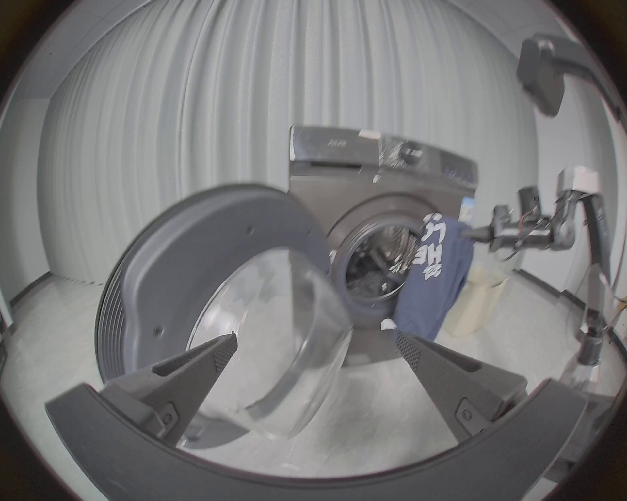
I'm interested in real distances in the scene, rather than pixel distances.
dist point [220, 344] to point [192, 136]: 42.1in.
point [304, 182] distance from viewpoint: 14.7in.
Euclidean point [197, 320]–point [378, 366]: 30.5in.
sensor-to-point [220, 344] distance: 3.1in.
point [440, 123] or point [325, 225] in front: Point [325, 225].
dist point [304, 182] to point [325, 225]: 4.5in.
